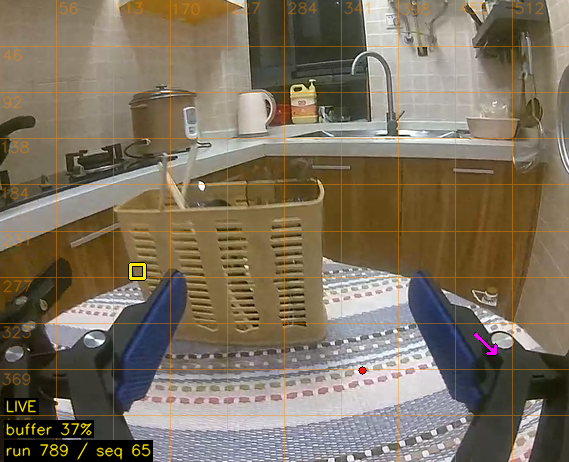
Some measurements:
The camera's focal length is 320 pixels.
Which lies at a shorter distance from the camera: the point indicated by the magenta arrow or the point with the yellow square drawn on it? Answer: the point indicated by the magenta arrow
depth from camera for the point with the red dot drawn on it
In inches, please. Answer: 10.1 inches
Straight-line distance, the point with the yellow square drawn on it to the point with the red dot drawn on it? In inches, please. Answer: 8.9 inches
